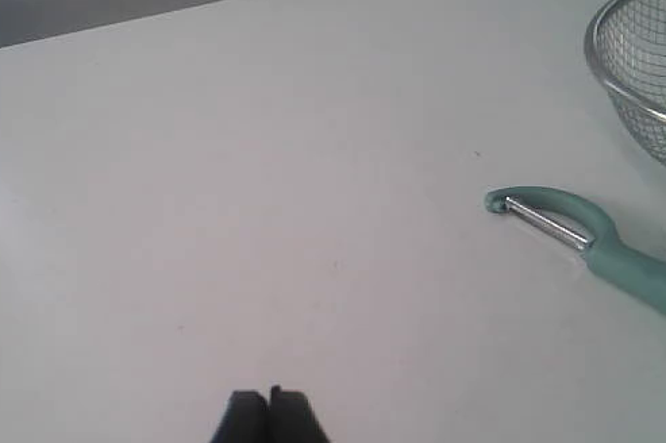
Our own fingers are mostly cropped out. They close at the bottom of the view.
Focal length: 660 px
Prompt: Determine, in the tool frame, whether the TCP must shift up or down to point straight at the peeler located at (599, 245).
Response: down

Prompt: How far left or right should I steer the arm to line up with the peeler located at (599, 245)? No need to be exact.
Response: right by 0.16 meters

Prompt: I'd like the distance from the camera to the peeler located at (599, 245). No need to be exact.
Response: roughly 0.32 meters

